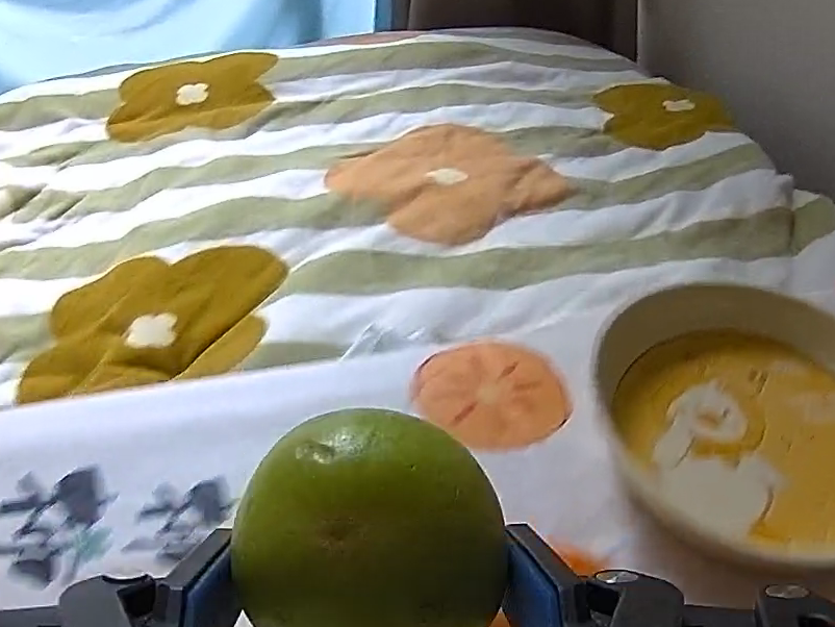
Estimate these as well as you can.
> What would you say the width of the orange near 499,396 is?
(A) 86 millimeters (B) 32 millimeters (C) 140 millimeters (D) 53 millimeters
(A)
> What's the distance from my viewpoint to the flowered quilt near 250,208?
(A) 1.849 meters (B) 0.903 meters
(B)
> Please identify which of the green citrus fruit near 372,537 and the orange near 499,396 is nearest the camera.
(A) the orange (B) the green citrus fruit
(B)
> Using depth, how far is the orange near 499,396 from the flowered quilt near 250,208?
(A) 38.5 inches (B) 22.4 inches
(B)
